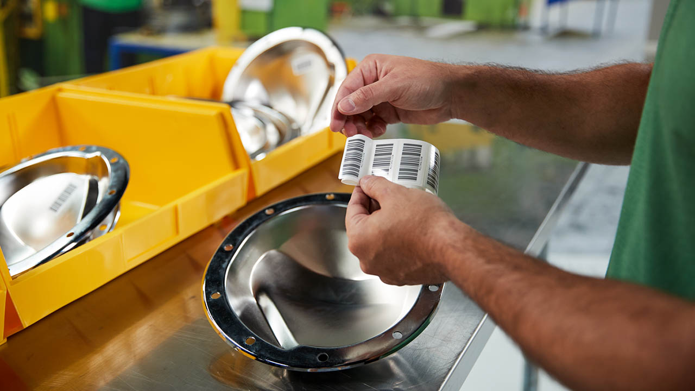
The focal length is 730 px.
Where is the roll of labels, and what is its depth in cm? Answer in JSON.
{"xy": [391, 162], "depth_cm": 72.0}
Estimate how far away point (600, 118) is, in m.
0.831
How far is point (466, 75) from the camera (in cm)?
85.8
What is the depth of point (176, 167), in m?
0.991
